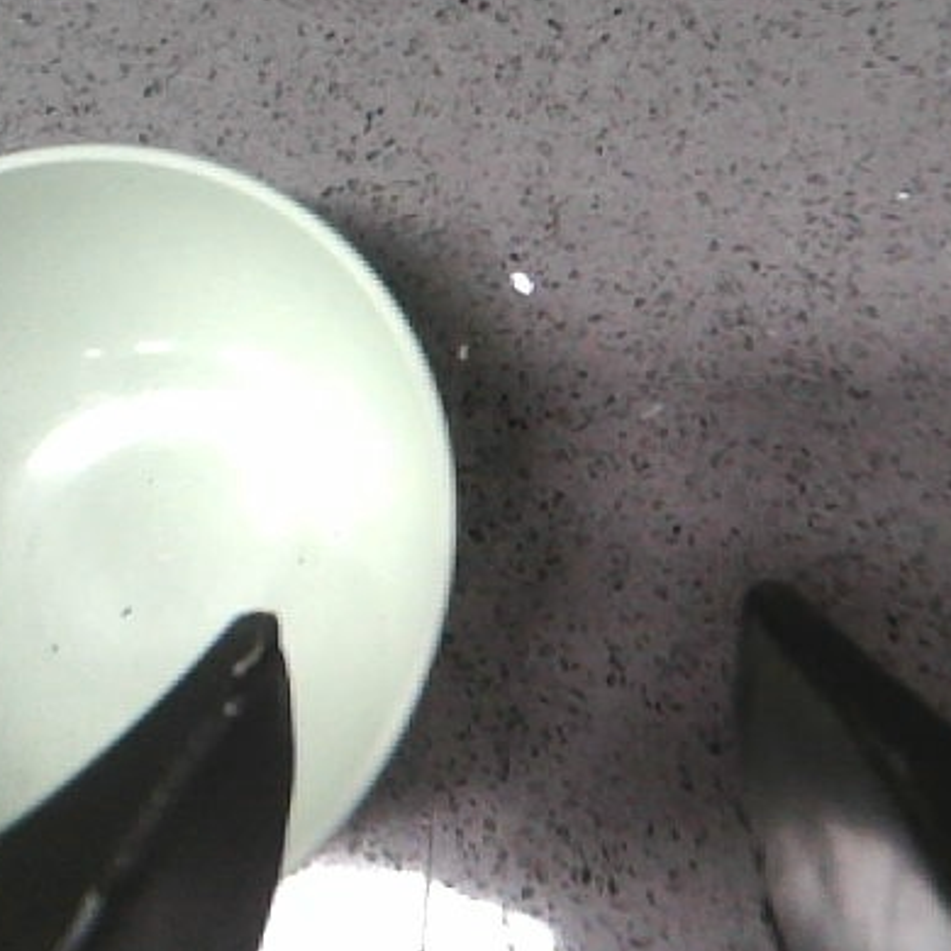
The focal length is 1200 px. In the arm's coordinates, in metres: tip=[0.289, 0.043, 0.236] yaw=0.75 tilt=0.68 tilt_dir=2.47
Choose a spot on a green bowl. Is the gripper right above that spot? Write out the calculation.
Green bowl: at (89, 403)
Going straight down, the gripper lands at: (605, 719)
Offset right in the image ≈ -0.105 m
Offset up in the image ≈ 0.065 m
Image right, in the arm's axes = (cos(yaw), sin(yaw)) = (cos(0.75), sin(0.75)) = (0.732, 0.682)
Image up, in the arm's axes = (-sin(yaw), cos(yaw)) = (-0.682, 0.732)
Move = offset right × image right + offset up × image up = -0.105 × (0.732, 0.682) + 0.065 × (-0.682, 0.732) = (-0.121, -0.024) m
Goal = tip + move = (0.289, 0.043) + (-0.121, -0.024) = (0.168, 0.019) m
Distance to move = √((-0.121)² + (-0.024)²) = 0.123 m
Lined up (within 0.02 m)? 0.123 ≥ 0.02, so no
